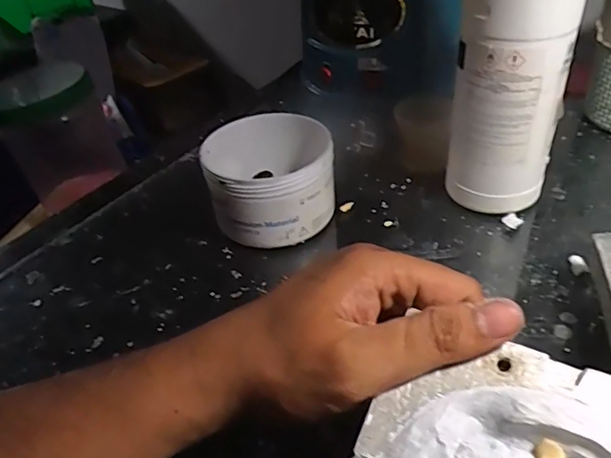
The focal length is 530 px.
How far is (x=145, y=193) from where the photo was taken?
445 millimetres

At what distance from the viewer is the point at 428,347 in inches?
7.65

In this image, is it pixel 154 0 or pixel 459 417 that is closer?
pixel 459 417

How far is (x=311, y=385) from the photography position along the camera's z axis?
0.645 feet

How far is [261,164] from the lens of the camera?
0.41m

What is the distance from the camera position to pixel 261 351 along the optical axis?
20.9cm

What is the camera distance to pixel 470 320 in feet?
0.65

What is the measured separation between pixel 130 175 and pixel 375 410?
1.161 feet

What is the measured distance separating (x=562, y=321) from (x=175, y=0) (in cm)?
76.2

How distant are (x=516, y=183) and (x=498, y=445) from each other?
215mm

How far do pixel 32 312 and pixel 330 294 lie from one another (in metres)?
0.23

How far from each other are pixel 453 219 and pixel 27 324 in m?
0.30

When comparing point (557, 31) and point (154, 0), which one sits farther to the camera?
point (154, 0)

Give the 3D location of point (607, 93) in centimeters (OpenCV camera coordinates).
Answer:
(24.9, -11.2, 43.6)

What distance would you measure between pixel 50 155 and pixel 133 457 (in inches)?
15.26

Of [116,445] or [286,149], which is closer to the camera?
[116,445]

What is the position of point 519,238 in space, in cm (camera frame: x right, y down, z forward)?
(14.6, 0.7, 36.2)

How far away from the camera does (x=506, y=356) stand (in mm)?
202

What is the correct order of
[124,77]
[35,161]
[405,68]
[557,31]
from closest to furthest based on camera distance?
[557,31]
[405,68]
[35,161]
[124,77]

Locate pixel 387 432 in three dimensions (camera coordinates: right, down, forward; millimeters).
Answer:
(30, 75, 194)

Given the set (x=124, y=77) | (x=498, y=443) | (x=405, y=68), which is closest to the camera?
(x=498, y=443)

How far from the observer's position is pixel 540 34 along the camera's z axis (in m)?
0.30

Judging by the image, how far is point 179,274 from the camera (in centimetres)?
36.5
